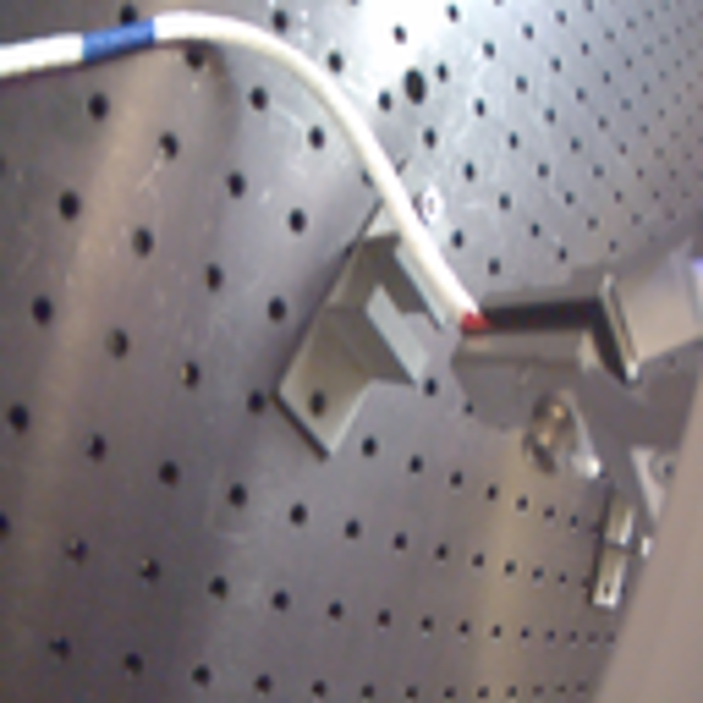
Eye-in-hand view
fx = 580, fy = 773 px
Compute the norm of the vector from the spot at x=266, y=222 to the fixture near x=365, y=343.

about 43 millimetres

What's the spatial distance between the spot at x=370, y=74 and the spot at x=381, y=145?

about 21 millimetres

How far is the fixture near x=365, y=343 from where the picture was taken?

about 188 millimetres

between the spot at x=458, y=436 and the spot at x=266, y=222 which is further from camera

the spot at x=458, y=436

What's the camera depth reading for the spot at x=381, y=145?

about 207 millimetres

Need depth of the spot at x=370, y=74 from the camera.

about 203 millimetres

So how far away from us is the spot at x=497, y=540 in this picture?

about 250 millimetres

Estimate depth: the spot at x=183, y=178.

about 165 millimetres

